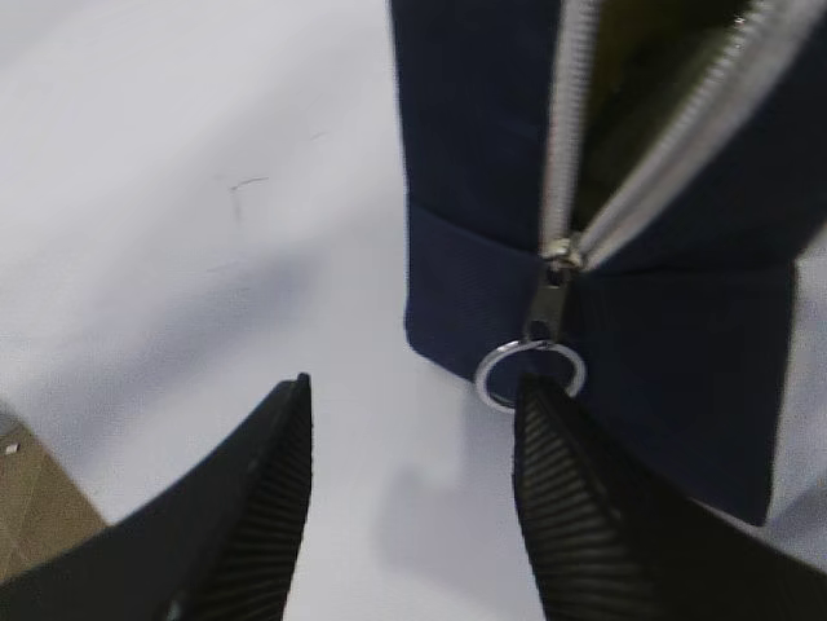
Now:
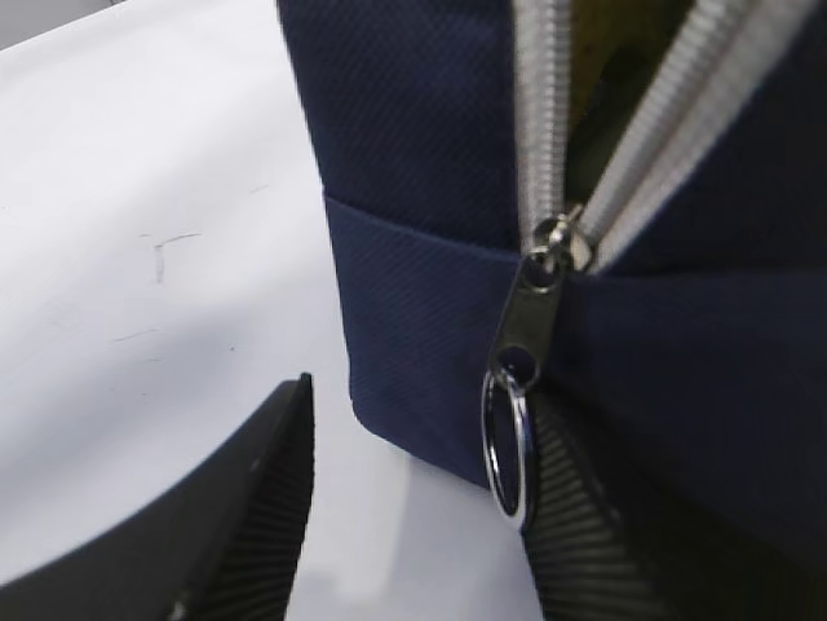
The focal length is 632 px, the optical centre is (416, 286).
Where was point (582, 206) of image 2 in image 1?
[579, 233]
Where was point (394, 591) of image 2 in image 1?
[434, 467]
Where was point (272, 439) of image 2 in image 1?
on the gripper
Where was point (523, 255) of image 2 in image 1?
[540, 258]
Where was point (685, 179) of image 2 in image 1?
[638, 232]
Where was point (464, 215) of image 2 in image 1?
[503, 227]
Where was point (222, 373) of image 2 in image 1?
[298, 301]
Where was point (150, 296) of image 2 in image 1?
[232, 233]
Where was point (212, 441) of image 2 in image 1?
[294, 354]
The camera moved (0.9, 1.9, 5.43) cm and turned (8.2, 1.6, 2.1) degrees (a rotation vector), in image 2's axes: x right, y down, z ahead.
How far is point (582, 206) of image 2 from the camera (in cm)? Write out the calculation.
In image 1: (579, 233)
Lens distortion: small
Corrected for the turn = (579, 233) rotated by (-8.2, -1.6, -2.1) degrees = (560, 318)
Shift in y = 318 - 206 = 112 px
Pixels from centre = 318 - 286 = 32 px
Depth = (focal length * move down - pixels from centre * move ahead) / shift = (632 * 1.9 - 32 * 5.43) / 112 = (1200.8 - 173.76) / 112 = 1027.04 / 112 = 9.2 cm
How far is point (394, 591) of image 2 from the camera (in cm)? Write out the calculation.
In image 1: (434, 467)
Lens distortion: small
Corrected for the turn = (434, 467) rotated by (-8.2, -1.6, -2.1) degrees = (426, 569)
Shift in x = 426 - 394 = 32 px
Pixels from centre = 426 - 416 = 10 px
Depth = (focal length * move right - pixels from centre * move ahead) / shift = (632 * 0.9 - 10 * 5.43) / 32 = (568.8 - 54.3) / 32 = 514.5 / 32 = 16.1 cm
